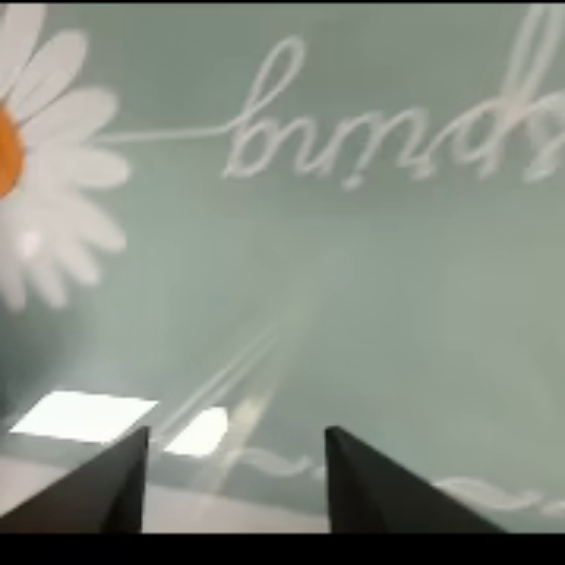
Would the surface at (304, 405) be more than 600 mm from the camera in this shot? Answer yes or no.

No

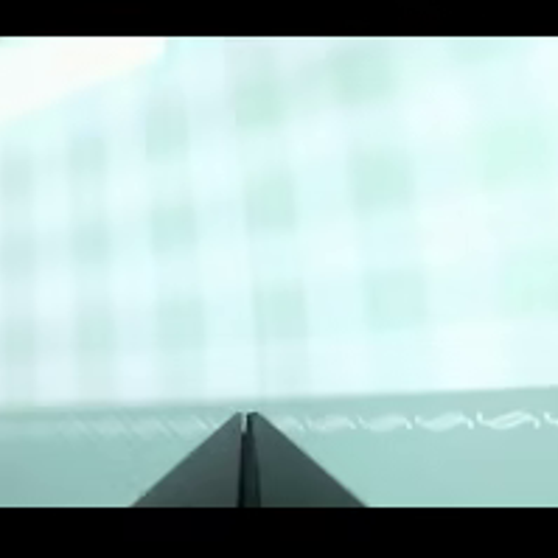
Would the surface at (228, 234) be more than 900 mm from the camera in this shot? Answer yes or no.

No

